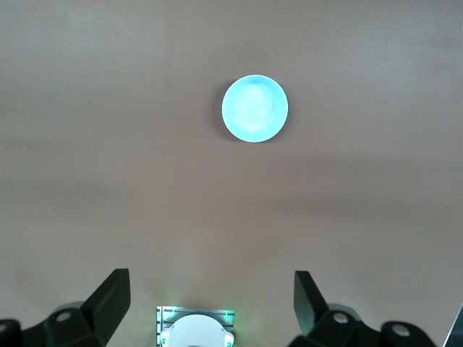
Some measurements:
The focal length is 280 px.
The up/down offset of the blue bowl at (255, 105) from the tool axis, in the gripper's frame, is 14.9 centimetres up.
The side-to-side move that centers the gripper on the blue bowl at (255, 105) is 5.6 centimetres right.
